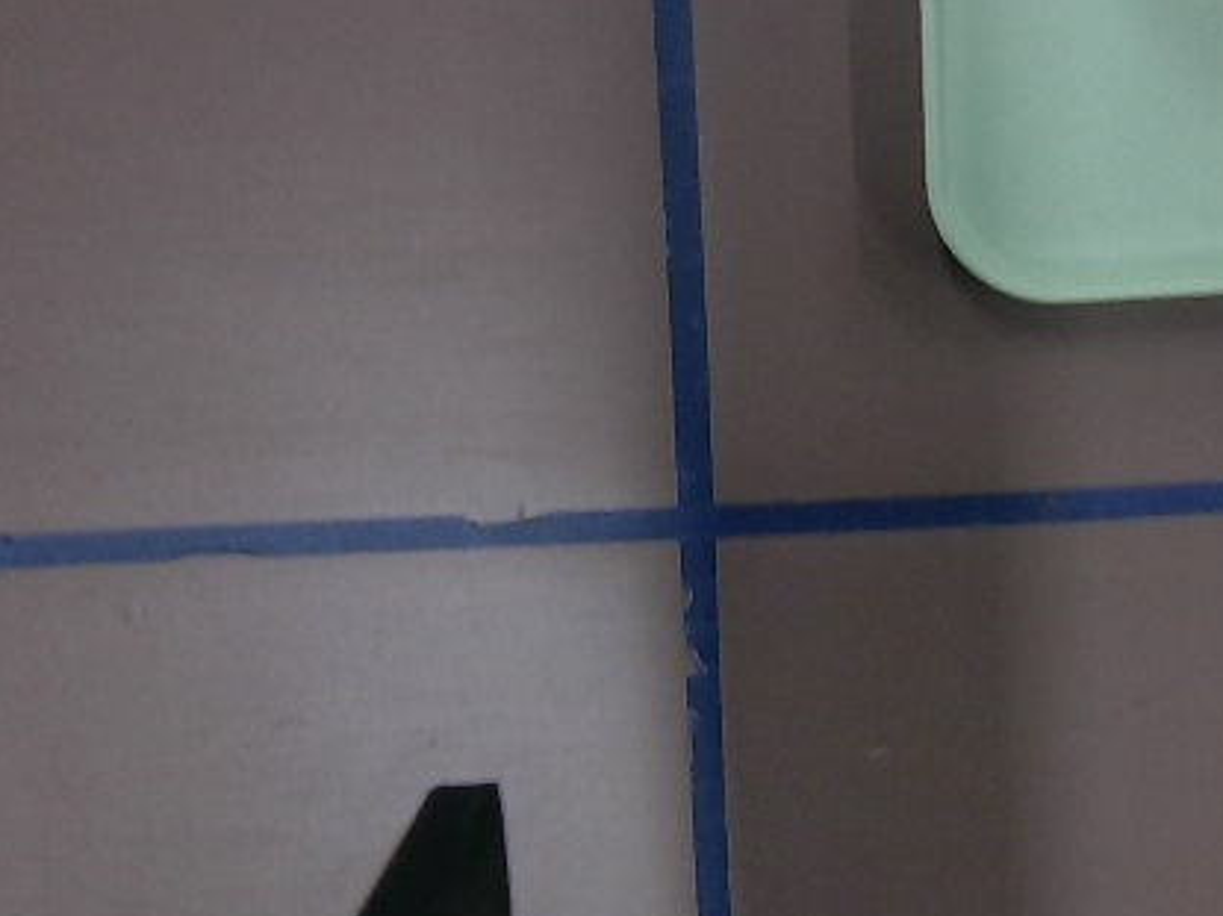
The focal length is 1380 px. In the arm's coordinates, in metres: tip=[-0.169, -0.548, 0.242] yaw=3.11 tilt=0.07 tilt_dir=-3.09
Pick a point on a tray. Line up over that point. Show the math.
Tray: pixel (1189, 92)
Spot straight below the gripper: (819, 457)
Offset right in the image: about 0.100 m
Offset up in the image: about 0.098 m
Image right, in the arm's axes = (cos(yaw), sin(yaw)) = (cos(3.11), sin(3.11)) = (-1.000, 0.032)
Image up, in the arm's axes = (-sin(yaw), cos(yaw)) = (-0.032, -1.000)
Move = offset right * image right + offset up * image up = 0.100 * (-1.000, 0.032) + 0.098 * (-0.032, -1.000) = (-0.103, -0.095) m
Goal = tip + move = (-0.169, -0.548) + (-0.103, -0.095) = (-0.272, -0.643) m
Length of the move = sqrt((-0.103)^2 + (-0.095)^2) = 0.140 m
Lined up before the move (within 0.02 m)? 0.140 >= 0.02, so no
